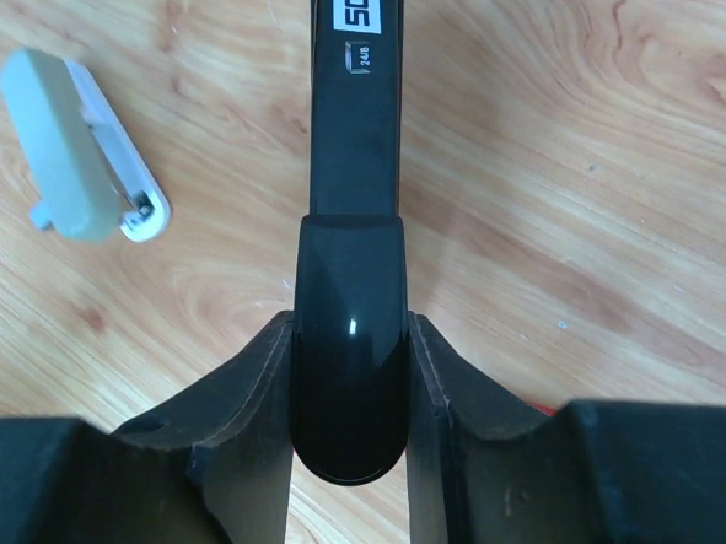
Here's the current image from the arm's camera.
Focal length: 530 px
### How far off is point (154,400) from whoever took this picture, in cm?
29.3 cm

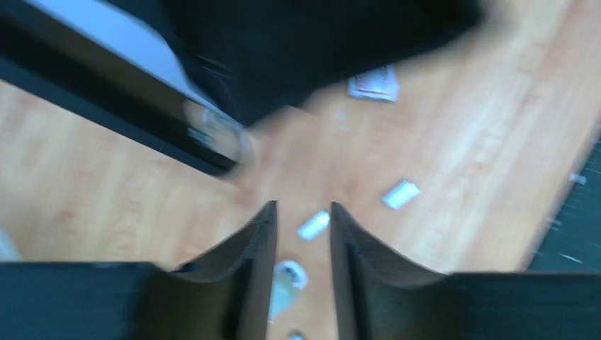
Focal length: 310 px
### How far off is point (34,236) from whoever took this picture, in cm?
36.5 cm

